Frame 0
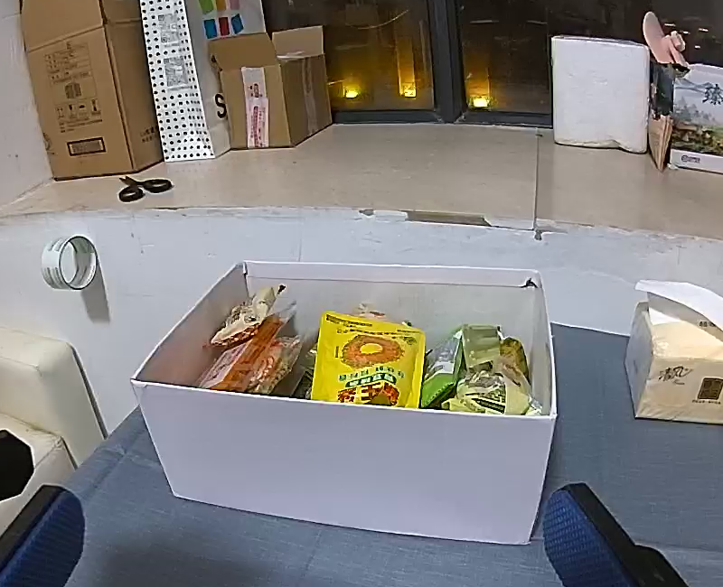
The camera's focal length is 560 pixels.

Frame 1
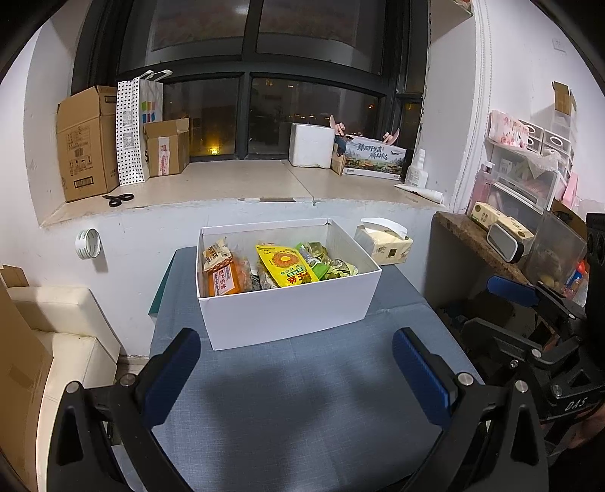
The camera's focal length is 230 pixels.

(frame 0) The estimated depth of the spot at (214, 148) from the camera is 94.3 centimeters.
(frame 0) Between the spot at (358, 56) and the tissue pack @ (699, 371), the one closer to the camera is the tissue pack @ (699, 371).
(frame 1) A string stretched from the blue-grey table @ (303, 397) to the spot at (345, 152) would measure 84.0 centimeters.
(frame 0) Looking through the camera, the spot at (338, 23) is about 106.3 centimeters away.
